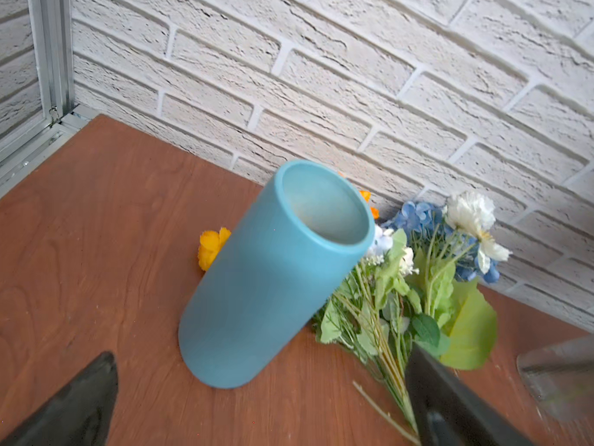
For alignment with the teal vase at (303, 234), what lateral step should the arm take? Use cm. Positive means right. 2.1
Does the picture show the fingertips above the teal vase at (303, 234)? no
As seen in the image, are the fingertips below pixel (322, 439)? no
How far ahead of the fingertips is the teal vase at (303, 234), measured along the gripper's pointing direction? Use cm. 7.0
